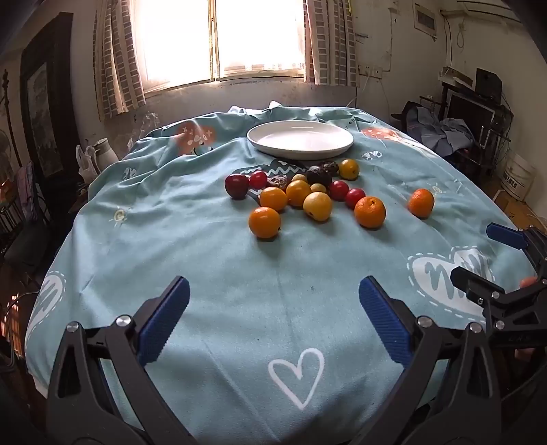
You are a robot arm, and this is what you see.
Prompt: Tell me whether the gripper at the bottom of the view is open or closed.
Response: The gripper is open, with its fingers spread apart.

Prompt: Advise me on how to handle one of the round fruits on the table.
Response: Grip it gently to avoid bruising.

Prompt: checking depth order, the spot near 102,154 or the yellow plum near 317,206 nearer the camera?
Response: the yellow plum

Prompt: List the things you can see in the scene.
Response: There is a table with a light blue cloth, an assortment of round fruits, a white plate, a window with curtains, and black robot grippers.

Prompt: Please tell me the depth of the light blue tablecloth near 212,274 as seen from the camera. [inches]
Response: 8.5 inches

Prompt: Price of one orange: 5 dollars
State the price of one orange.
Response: One orange costs 5 dollars.

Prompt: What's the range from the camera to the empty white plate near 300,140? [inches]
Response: 19.8 inches

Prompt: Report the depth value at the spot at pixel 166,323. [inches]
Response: 3.0 inches

